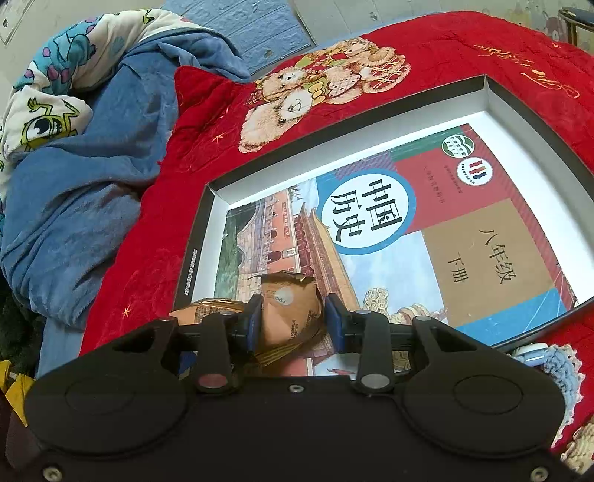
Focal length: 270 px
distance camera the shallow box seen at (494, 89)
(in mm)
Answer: 180 millimetres.
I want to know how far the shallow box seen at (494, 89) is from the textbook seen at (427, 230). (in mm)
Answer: 161 millimetres.
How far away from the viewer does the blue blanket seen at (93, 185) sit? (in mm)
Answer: 379 millimetres.
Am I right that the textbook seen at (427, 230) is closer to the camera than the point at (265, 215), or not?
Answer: Yep.
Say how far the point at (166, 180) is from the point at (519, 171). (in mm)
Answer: 525 millimetres.
